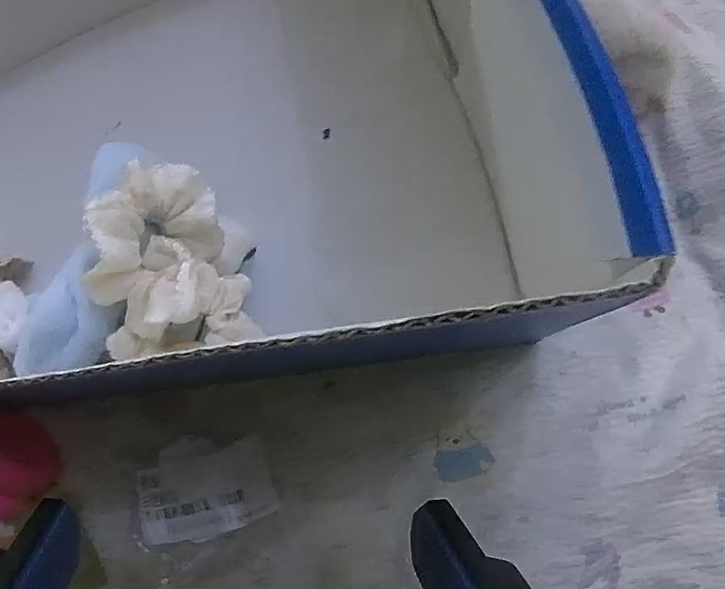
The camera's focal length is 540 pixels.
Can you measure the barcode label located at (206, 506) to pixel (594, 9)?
~23.8 cm
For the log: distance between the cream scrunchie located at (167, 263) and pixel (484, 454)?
~12.0 cm
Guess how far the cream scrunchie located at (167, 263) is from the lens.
~14.9 cm
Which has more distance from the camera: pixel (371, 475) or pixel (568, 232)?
pixel (371, 475)
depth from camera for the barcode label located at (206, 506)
~17.3 cm
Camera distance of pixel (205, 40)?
~23.9 cm
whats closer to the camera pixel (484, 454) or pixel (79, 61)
pixel (484, 454)
